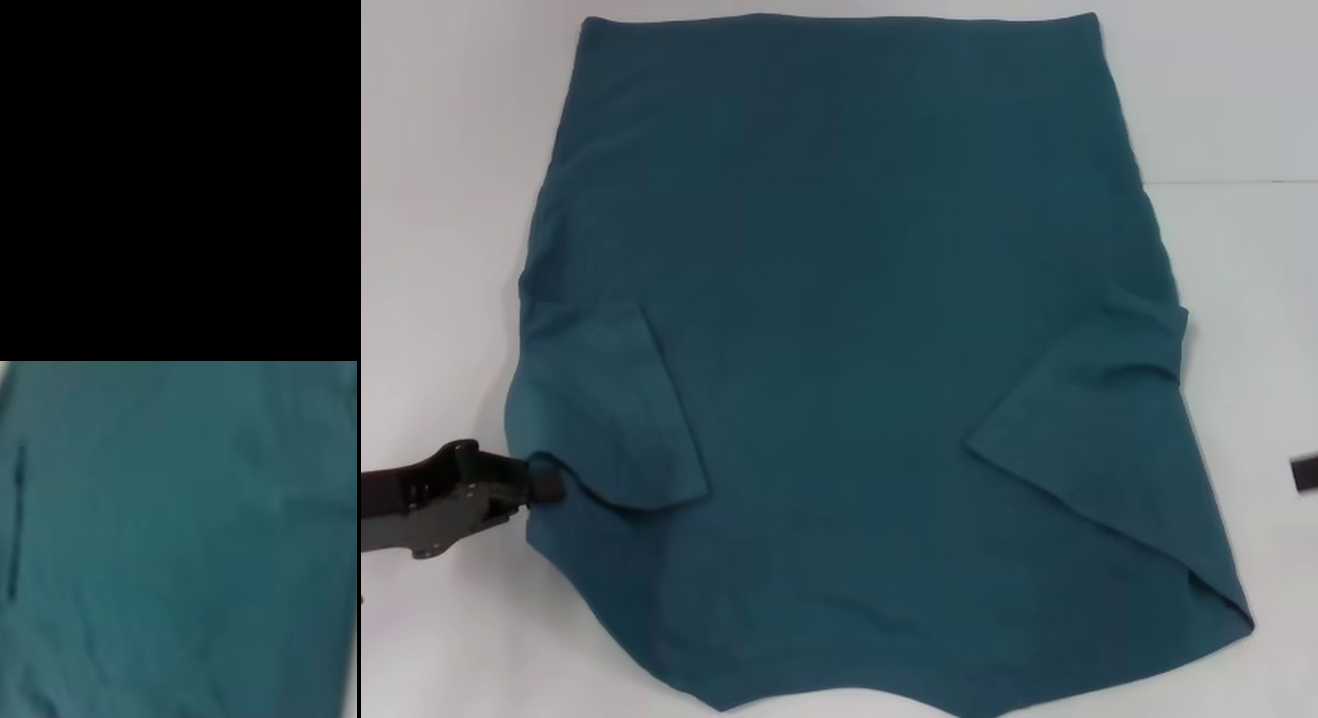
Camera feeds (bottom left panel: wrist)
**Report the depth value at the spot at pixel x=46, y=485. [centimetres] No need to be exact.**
Around 51 cm.

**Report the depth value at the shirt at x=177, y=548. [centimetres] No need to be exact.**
Around 37 cm.

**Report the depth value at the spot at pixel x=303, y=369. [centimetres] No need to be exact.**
Around 35 cm.

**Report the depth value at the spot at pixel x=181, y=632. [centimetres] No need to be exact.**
Around 34 cm.

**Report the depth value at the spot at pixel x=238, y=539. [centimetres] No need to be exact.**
Around 34 cm.

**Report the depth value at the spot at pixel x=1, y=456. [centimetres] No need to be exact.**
Around 59 cm.

